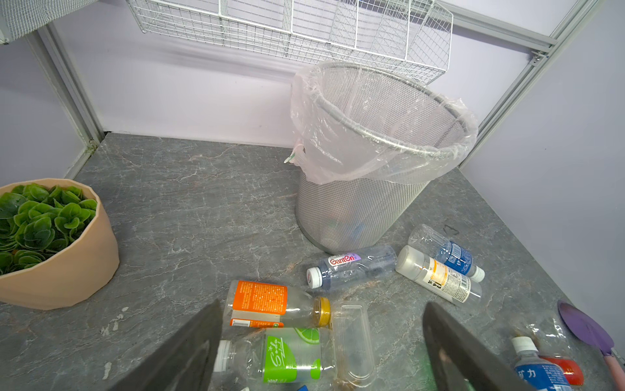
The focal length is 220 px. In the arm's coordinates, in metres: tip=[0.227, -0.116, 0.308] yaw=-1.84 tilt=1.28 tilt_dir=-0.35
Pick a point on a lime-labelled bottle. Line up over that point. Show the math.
Lime-labelled bottle: at (287, 359)
Where the gripper would land: below the picture
Offset right in the picture ~ 0.025 m
Offset up in the picture ~ 0.034 m
Picture right, in the arm's axes = (cos(yaw), sin(yaw)) = (cos(-1.84), sin(-1.84)) = (-0.266, -0.964)
Picture up, in the arm's axes = (-sin(yaw), cos(yaw)) = (0.964, -0.266)
Move = offset right * picture right + offset up * picture up = 0.025 * (-0.266, -0.964) + 0.034 * (0.964, -0.266) = (0.026, -0.033) m
Goal = tip + move = (0.227, -0.116) + (0.026, -0.033) = (0.253, -0.149) m
Length of the move = sqrt(0.026**2 + (-0.033)**2) = 0.042 m
Lined up already (within 0.02 m)? 0.042 >= 0.02, so no
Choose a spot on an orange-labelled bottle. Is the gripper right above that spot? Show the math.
Orange-labelled bottle: at (261, 297)
Where the gripper would land: below the picture
Offset right in the picture ~ -0.020 m
Offset up in the picture ~ 0.101 m
Picture right, in the arm's axes = (cos(yaw), sin(yaw)) = (cos(-1.84), sin(-1.84)) = (-0.266, -0.964)
Picture up, in the arm's axes = (-sin(yaw), cos(yaw)) = (0.964, -0.266)
Move = offset right * picture right + offset up * picture up = -0.020 * (-0.266, -0.964) + 0.101 * (0.964, -0.266) = (0.103, -0.008) m
Goal = tip + move = (0.227, -0.116) + (0.103, -0.008) = (0.330, -0.124) m
Length of the move = sqrt(0.103**2 + (-0.008)**2) = 0.103 m
Lined up (within 0.02 m)? 0.103 >= 0.02, so no
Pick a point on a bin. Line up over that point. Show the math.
Bin: at (355, 209)
Where the gripper would land: below the picture
Offset right in the picture ~ 0.106 m
Offset up in the picture ~ 0.208 m
Picture right, in the arm's axes = (cos(yaw), sin(yaw)) = (cos(-1.84), sin(-1.84)) = (-0.266, -0.964)
Picture up, in the arm's axes = (-sin(yaw), cos(yaw)) = (0.964, -0.266)
Move = offset right * picture right + offset up * picture up = 0.106 * (-0.266, -0.964) + 0.208 * (0.964, -0.266) = (0.172, -0.158) m
Goal = tip + move = (0.227, -0.116) + (0.172, -0.158) = (0.399, -0.274) m
Length of the move = sqrt(0.172**2 + (-0.158)**2) = 0.234 m
Lined up already (within 0.02 m)? 0.234 >= 0.02, so no
